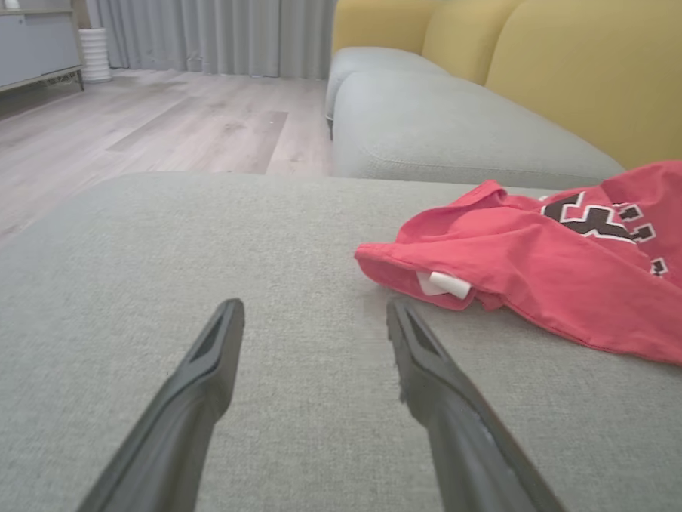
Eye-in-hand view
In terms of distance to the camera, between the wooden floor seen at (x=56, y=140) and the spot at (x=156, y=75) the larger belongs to the spot at (x=156, y=75).
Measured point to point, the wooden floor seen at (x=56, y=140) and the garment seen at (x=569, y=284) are 2.10 meters apart.
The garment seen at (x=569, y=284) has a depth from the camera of 0.27 meters.
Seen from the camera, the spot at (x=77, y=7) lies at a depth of 2.70 meters.
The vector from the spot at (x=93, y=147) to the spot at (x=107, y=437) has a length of 1.82 meters.
